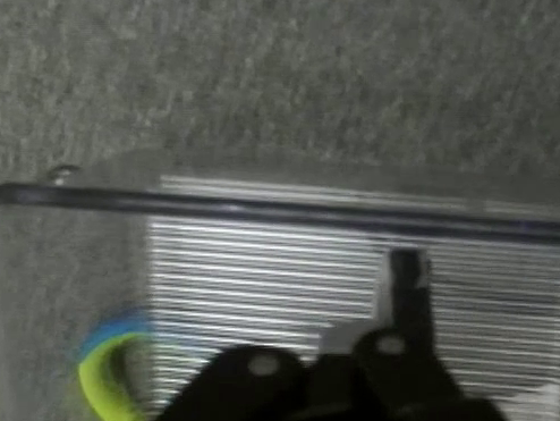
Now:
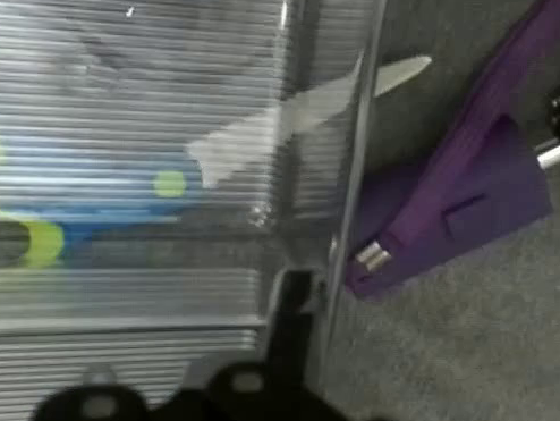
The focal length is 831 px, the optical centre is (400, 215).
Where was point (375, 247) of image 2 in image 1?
out of view
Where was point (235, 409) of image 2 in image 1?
on the gripper
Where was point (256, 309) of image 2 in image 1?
out of view
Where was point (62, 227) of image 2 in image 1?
out of view
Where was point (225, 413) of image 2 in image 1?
on the gripper
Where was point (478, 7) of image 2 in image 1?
out of view
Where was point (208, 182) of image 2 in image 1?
out of view
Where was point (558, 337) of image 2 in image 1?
out of view
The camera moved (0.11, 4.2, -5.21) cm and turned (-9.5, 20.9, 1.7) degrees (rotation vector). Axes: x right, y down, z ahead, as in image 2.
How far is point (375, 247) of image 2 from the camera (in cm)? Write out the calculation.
Same point in image 1: out of view, so can't triangulate
Depth by eye ≈ 26.3 cm
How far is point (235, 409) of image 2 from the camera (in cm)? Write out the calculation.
Same point in image 1: it moves with the camera, so can't triangulate
Depth by eye ≈ 10.8 cm
